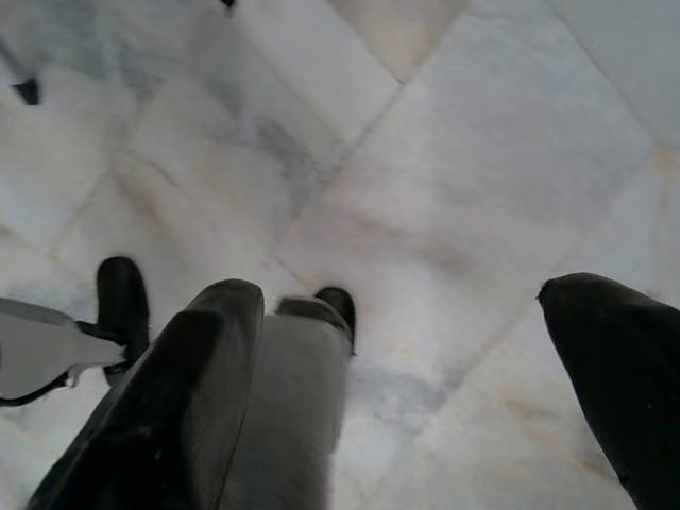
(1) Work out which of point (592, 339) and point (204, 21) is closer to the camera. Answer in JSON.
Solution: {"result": "point (592, 339)"}
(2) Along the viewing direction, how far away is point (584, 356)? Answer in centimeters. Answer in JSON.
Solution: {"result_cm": 8.3}
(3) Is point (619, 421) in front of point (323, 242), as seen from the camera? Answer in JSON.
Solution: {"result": true}
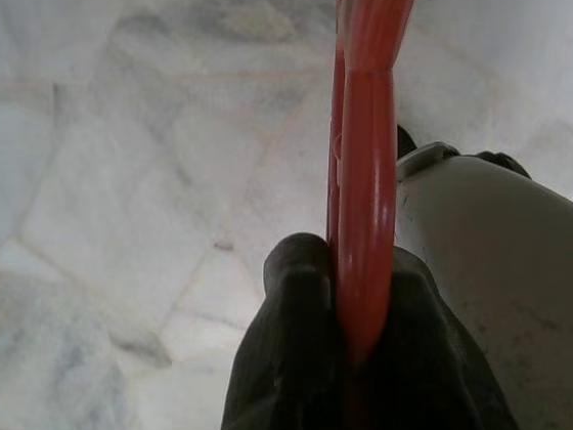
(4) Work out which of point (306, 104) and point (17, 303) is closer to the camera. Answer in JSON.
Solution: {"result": "point (306, 104)"}
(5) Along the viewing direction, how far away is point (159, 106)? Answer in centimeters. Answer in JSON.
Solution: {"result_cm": 65.8}
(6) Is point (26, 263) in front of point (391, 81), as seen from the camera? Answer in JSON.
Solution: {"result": false}
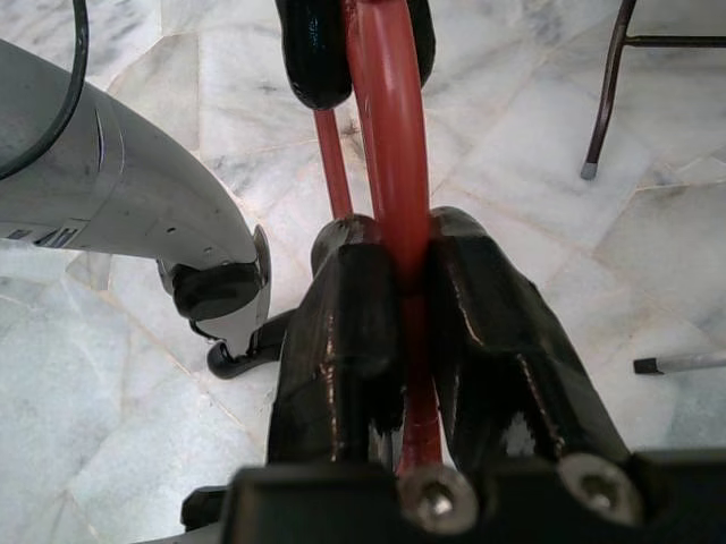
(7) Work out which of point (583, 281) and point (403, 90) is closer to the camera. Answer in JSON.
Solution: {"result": "point (403, 90)"}
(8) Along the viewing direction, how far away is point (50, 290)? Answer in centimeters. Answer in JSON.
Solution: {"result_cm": 84.0}
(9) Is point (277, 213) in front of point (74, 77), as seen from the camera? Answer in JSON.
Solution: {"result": false}
